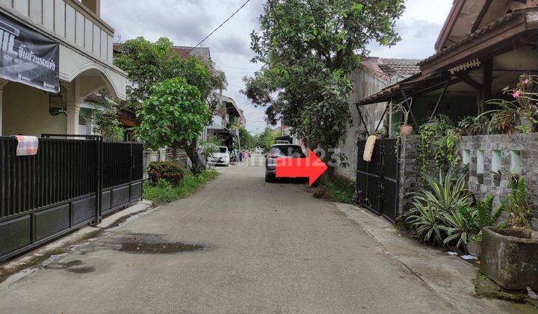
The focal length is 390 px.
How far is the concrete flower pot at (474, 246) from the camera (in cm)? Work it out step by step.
Opposite edges: (473, 238), (473, 255)
Physical size ≈ 25.3 cm
Size in pixels = 255 − 238 = 17 px
Distance from the camera = focal length × physical size / size in pixels = 390 × 25.3 / 17 = 580.4 cm
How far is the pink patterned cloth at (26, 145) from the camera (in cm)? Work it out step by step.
Opposite edges: (16, 145), (38, 145)
Physical size ≈ 30.0 cm
Size in pixels = 38 − 16 = 22 px
Distance from the camera = focal length × physical size / size in pixels = 390 × 30.0 / 22 = 531.8 cm
